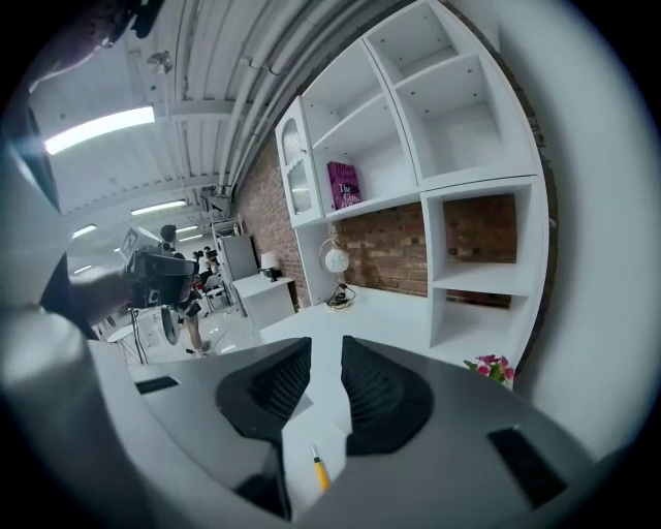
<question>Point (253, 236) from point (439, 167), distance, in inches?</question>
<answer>114.1</answer>
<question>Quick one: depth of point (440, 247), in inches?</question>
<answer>17.7</answer>
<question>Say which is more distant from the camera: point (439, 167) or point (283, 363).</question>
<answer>point (439, 167)</answer>
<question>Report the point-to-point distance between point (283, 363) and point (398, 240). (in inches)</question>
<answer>32.2</answer>
